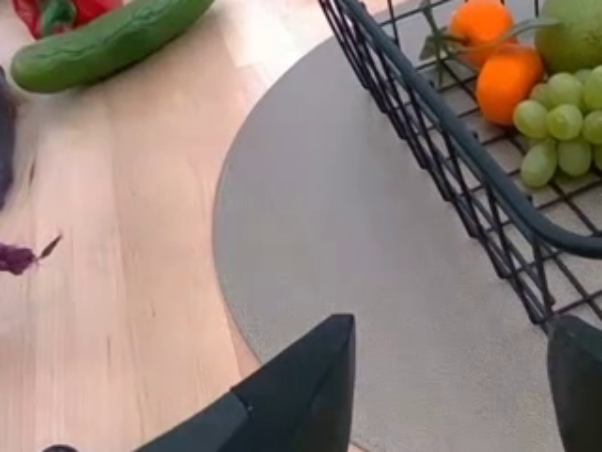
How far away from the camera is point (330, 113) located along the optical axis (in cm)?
37.6

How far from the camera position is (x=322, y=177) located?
0.339 meters

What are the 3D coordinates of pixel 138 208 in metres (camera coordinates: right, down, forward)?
(-0.089, -0.010, 0.361)

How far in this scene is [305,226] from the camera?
0.316 meters

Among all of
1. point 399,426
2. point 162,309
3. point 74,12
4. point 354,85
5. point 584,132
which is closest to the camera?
point 399,426

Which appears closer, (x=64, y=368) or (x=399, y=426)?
(x=399, y=426)

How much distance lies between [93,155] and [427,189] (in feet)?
0.711

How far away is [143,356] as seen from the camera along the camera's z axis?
0.288 meters

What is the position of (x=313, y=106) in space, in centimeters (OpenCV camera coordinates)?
(0.9, -7.4, 38.6)

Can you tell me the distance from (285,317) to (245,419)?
21.1 cm

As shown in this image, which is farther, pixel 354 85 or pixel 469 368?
pixel 354 85

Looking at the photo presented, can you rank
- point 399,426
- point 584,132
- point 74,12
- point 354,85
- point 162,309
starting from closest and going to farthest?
point 399,426 < point 584,132 < point 162,309 < point 354,85 < point 74,12

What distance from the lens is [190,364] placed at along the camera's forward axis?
0.278 metres

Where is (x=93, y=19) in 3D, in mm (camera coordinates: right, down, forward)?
(-151, -152, 486)

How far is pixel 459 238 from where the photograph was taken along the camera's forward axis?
0.286 metres

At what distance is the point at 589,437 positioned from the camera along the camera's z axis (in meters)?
0.080

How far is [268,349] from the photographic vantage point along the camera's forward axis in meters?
0.271

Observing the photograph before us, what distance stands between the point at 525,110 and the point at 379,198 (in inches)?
3.41

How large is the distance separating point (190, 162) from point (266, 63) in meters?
0.104

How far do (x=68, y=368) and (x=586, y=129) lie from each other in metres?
0.262

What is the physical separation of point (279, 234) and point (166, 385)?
0.091m

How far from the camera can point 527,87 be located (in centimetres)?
30.1

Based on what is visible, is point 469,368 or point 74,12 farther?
point 74,12
